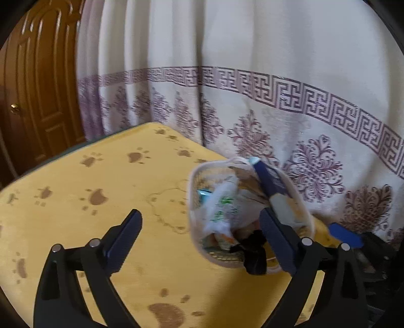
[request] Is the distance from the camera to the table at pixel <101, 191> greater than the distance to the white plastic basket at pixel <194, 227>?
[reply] Yes.
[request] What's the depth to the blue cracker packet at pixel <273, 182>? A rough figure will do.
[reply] About 19 centimetres from the camera.
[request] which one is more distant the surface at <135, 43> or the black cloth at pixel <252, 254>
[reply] The surface at <135, 43> is the farther one.
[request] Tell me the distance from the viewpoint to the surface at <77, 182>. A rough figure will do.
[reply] Estimated at 27 centimetres.
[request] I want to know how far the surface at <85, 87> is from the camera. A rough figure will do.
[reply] It's roughly 58 centimetres from the lens.
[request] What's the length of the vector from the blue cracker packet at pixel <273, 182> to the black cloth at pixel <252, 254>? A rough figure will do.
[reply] They're about 11 centimetres apart.
